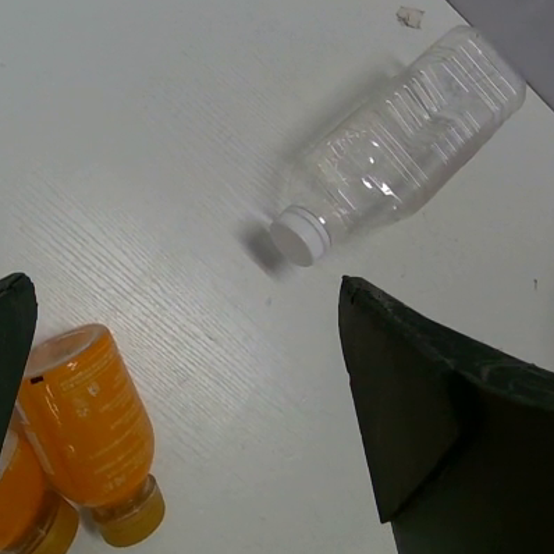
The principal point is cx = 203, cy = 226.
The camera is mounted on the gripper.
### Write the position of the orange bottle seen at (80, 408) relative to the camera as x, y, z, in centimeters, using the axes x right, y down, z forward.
-6.2, 9.2, 27.5

